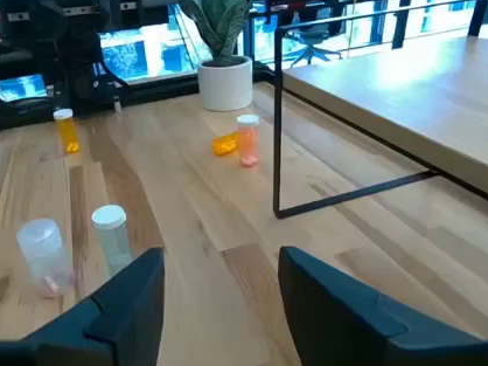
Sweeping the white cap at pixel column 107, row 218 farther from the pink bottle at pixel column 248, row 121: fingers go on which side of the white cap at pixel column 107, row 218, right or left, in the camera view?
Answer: Right
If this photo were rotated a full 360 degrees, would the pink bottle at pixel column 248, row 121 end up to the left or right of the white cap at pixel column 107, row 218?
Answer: Right
